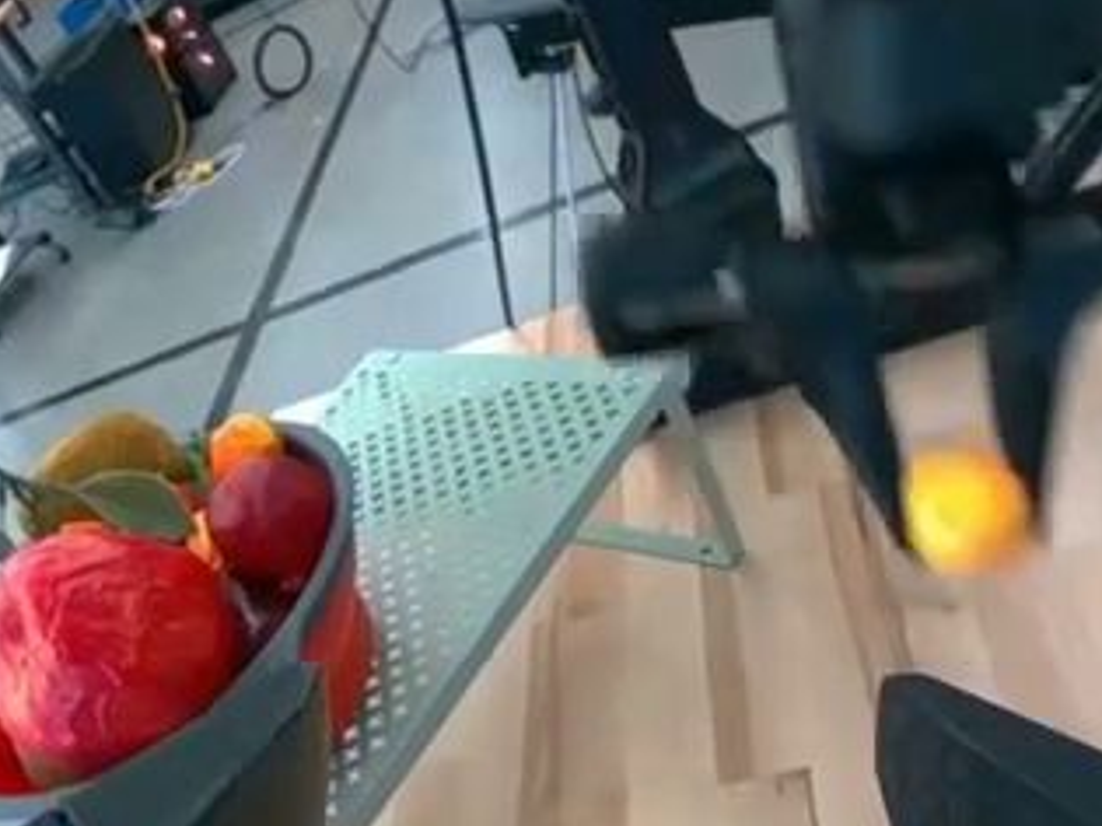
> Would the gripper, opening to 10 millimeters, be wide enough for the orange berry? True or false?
false
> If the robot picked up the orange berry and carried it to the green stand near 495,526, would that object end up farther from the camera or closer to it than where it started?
farther
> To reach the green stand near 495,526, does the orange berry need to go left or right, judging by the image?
left
